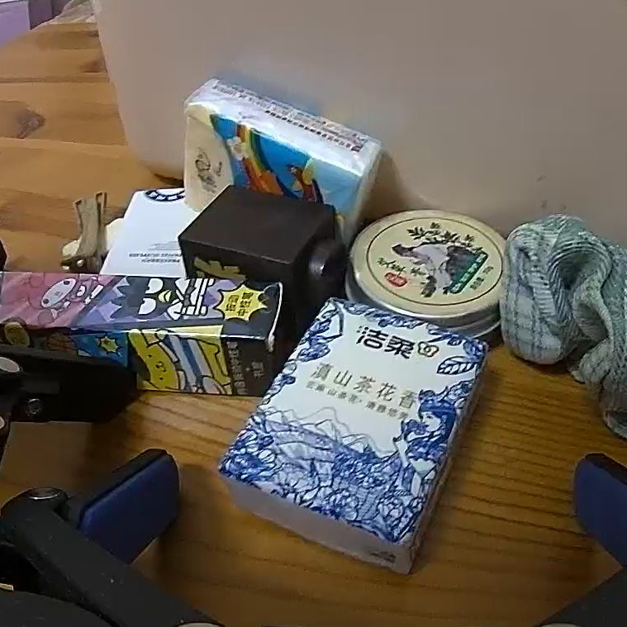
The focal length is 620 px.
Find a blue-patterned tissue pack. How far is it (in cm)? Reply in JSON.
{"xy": [357, 423], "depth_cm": 14.4}
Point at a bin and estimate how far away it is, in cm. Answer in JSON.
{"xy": [514, 84], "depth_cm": 17.0}
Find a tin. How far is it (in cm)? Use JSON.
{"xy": [427, 266], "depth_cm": 19.0}
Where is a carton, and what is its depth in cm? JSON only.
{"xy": [125, 332], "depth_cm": 16.2}
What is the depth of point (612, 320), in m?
0.131
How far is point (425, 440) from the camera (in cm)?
14.2
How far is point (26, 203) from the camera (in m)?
0.255
